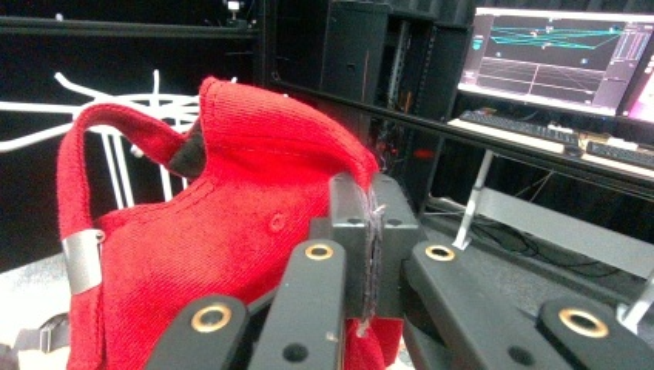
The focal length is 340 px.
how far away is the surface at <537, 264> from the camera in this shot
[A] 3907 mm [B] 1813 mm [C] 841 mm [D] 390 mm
B
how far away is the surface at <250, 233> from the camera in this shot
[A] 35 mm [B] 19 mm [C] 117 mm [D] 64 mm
C
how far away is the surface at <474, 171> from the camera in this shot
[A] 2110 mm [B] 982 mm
A
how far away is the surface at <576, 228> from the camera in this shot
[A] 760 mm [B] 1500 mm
B
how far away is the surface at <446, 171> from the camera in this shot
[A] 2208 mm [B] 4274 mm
A
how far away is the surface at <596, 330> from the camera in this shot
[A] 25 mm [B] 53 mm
B
